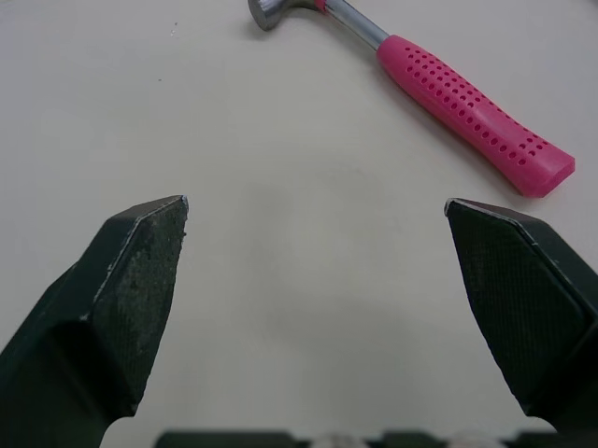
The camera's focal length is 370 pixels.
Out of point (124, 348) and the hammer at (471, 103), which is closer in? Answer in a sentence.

Point (124, 348) is nearer.

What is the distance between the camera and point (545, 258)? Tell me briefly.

Maybe 2.4 inches.

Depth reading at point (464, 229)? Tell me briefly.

Approximately 3.5 inches.

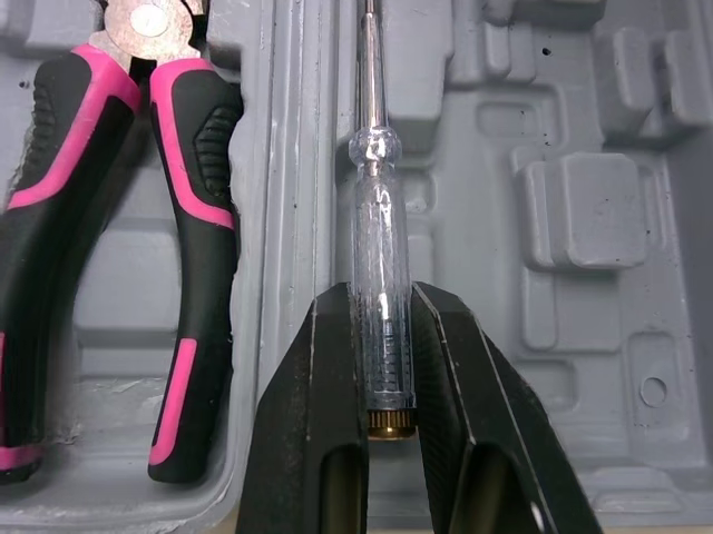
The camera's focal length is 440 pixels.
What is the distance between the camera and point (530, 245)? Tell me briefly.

Maybe 4.6 inches.

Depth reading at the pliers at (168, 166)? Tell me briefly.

Approximately 3.9 inches.

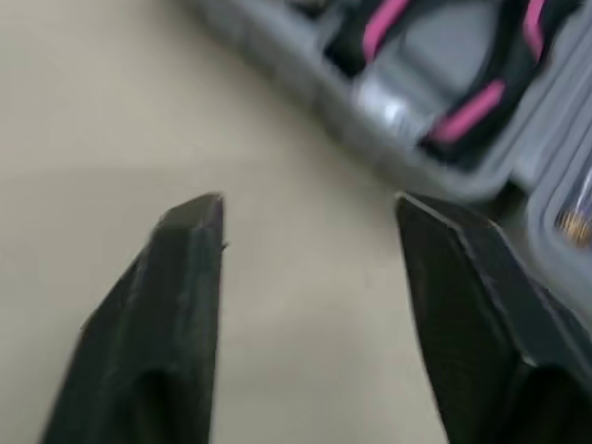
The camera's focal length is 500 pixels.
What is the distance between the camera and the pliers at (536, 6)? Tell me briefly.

Maybe 6.9 inches.

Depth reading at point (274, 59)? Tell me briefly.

Approximately 5.8 inches.

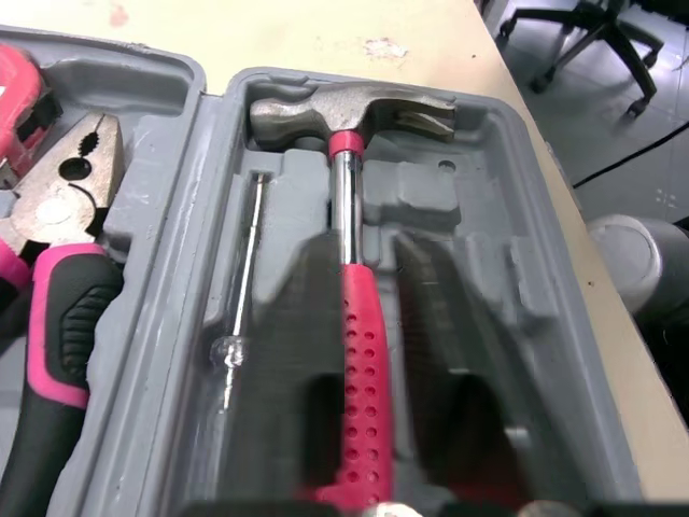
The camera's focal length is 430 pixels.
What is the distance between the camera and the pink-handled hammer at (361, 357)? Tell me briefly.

Maybe 3.7 inches.

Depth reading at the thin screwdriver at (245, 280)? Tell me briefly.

Approximately 4.9 inches.

